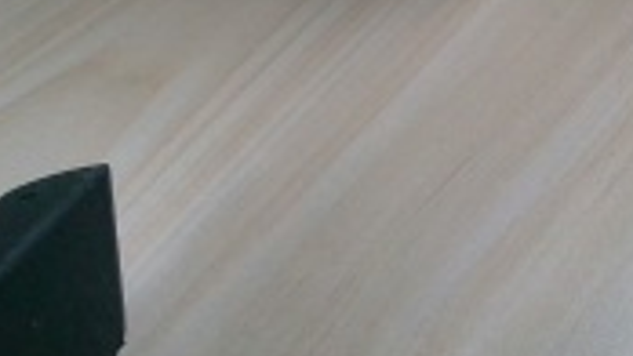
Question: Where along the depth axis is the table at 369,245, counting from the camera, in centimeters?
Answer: Close to 17.9 centimeters.

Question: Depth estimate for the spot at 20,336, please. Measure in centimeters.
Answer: 7.7 centimeters or so.

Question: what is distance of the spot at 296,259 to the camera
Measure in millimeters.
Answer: It's about 177 millimeters away.

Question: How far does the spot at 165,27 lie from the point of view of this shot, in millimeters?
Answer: It's roughly 212 millimeters from the lens.

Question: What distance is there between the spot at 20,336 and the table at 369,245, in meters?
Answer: Somewhere around 0.109 meters.

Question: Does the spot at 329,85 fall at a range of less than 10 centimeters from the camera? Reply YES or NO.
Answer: NO

